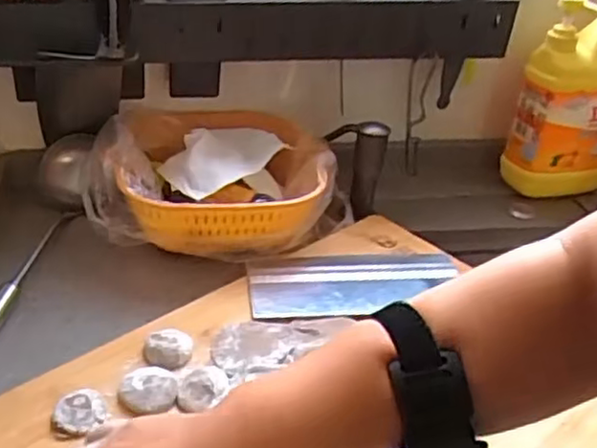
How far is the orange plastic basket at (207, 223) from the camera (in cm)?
75.0
